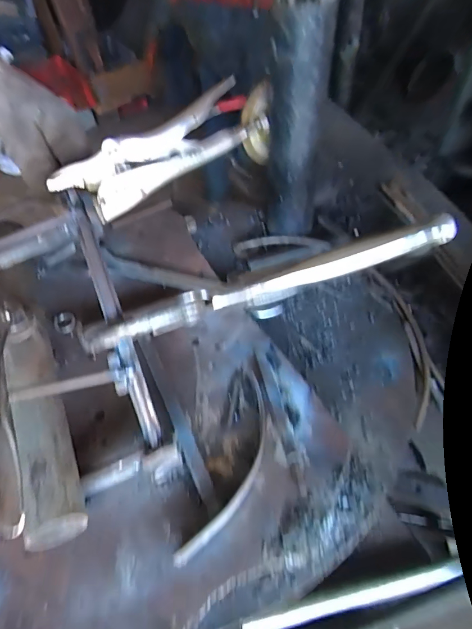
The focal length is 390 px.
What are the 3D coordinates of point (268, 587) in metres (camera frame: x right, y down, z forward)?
(0.020, 0.169, 0.240)

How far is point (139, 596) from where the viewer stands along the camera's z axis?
0.223 m

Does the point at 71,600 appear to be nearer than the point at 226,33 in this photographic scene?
Yes

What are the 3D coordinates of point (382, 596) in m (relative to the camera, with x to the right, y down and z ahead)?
(0.173, 0.332, 0.457)

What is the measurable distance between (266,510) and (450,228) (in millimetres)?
206

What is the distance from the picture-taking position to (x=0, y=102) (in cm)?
29.8

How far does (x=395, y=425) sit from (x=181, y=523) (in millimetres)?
175

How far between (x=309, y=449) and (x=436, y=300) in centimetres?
22.1

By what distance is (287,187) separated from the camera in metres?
0.389

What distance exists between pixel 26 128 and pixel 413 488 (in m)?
0.852

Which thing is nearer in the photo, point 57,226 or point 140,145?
point 57,226

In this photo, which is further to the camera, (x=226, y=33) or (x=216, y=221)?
(x=226, y=33)

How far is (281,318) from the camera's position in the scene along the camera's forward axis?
1.230 ft

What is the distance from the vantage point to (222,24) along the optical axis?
1154 millimetres

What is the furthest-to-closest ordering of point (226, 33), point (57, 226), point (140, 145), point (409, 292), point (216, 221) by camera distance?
point (226, 33) > point (216, 221) > point (409, 292) > point (140, 145) > point (57, 226)

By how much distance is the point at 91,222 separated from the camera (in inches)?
9.72

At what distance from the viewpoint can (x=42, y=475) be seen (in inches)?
8.73

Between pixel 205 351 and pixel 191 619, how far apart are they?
0.591 feet

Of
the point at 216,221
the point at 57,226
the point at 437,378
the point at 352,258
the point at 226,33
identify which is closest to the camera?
the point at 352,258

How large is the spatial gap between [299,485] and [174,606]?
0.100 meters

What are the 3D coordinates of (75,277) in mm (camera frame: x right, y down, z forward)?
(-165, -38, 398)

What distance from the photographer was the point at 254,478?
0.867ft

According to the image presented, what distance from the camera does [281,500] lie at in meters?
0.256
